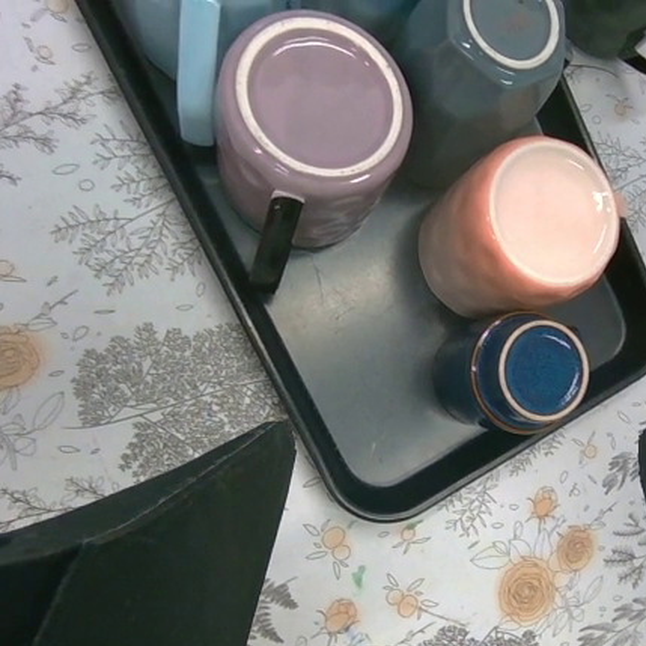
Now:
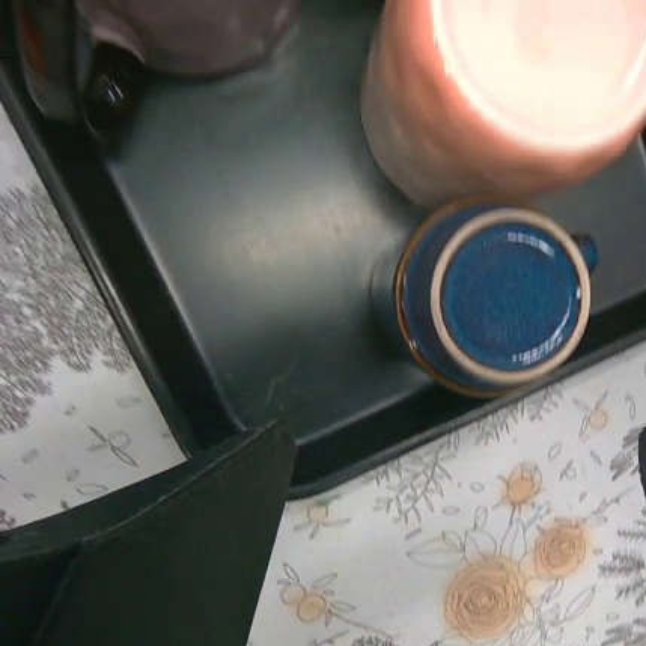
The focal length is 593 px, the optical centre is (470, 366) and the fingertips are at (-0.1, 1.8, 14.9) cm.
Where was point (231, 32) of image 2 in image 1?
[340, 221]
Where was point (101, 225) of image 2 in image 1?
[270, 346]
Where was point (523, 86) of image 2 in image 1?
[541, 253]
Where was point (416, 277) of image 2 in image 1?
[485, 363]
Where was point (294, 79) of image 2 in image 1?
[372, 243]
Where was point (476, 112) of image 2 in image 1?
[517, 269]
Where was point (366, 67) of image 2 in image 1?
[429, 238]
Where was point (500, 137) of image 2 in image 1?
[531, 281]
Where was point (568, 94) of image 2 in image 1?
[565, 254]
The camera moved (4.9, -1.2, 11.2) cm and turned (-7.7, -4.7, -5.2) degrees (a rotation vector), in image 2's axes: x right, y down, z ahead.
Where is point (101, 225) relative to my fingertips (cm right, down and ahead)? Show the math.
In image 1: (270, 346)
Lens distortion: small
Corrected for the turn = (270, 346) rotated by (7.7, 4.7, 5.2) degrees = (326, 251)
Shift in x = 326 - 101 = 225 px
Pixels from centre = 326 - 470 = -144 px
Depth = (focal length * move right - pixels from centre * move ahead) / shift = (593 * 4.9 - (-144) * 11.2) / 225 = (2905.7 - (-1612.8)) / 225 = 4518.5 / 225 = 20.1 cm
Right of the camera ≈ -12.7 cm
Down from the camera ≈ -4.9 cm
Offset = (right, down, depth) - fingertips = (-12.7, -4.9, 20.1) - (-0.1, 1.8, 14.9) = (-12.6, -6.7, 5.2) cm
Would closing now pinch that exact spot? no
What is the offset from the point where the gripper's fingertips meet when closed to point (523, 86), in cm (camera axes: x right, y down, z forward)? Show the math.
In image 1: (541, 253)
Lens distortion: small
Corrected for the turn = (541, 253) rotated by (7.7, 4.7, 5.2) degrees = (609, 175)
Shift in y = 175 - 86 = 89 px
Pixels from centre = 175 - 366 = -191 px
Depth = (focal length * move down - pixels from centre * move ahead) / shift = (593 * (-1.2) - (-191) * 11.2) / 89 = (-711.6 - (-2139.2)) / 89 = 1427.6 / 89 = 16.0 cm
Right of the camera = (x - centre x) * depth / focal length = (523 - 470) * 16.0 / 593 = 1.4 cm
Down from the camera = (y - centre y) * depth / focal length = (86 - 366) * 16.0 / 593 = -7.6 cm
Offset = (right, down, depth) - fingertips = (1.4, -7.6, 16.0) - (-0.1, 1.8, 14.9) = (1.5, -9.4, 1.1) cm
Would closing now pinch that exact spot? no
